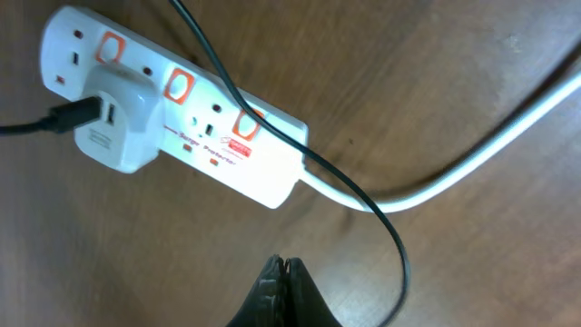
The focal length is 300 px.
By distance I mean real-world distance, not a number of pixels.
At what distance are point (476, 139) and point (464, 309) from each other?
158mm

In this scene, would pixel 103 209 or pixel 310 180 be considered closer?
pixel 310 180

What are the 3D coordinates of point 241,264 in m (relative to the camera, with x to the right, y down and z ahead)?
(-0.046, 0.100, 0.289)

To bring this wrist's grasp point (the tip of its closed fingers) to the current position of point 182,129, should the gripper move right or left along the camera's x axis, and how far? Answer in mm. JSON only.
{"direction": "left", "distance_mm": 76}

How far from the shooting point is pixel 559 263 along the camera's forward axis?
0.221 m

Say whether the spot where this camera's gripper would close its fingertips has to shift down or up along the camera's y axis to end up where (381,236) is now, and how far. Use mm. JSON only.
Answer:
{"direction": "down", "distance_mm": 26}

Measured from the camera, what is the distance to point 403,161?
0.215 meters

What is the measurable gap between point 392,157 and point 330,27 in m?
0.100

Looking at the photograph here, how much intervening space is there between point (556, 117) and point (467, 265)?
12.7cm

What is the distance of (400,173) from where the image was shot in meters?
0.219

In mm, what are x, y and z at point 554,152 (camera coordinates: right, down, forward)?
(175, -7, 192)

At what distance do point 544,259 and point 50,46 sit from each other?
0.397 metres

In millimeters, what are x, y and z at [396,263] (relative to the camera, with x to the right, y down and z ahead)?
(93, 87, 252)

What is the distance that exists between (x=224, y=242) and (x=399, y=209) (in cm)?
16.3

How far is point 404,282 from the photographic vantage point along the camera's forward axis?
256 millimetres

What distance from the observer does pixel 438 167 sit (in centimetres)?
21.1

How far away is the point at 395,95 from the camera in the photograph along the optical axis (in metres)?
0.199

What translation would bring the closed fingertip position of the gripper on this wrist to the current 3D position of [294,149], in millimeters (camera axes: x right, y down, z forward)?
(5, -44, 107)

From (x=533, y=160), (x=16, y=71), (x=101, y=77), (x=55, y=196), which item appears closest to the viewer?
(x=101, y=77)

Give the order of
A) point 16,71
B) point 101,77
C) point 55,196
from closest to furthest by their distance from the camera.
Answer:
1. point 101,77
2. point 16,71
3. point 55,196

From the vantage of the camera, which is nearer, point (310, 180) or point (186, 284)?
point (310, 180)

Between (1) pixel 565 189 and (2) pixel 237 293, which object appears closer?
(1) pixel 565 189

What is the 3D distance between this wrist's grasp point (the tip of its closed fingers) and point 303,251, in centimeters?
17.8

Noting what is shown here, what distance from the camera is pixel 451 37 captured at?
0.179 m

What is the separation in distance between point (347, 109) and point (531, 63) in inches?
4.41

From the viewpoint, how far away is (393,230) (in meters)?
0.219

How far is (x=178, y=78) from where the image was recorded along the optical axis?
7.92 inches
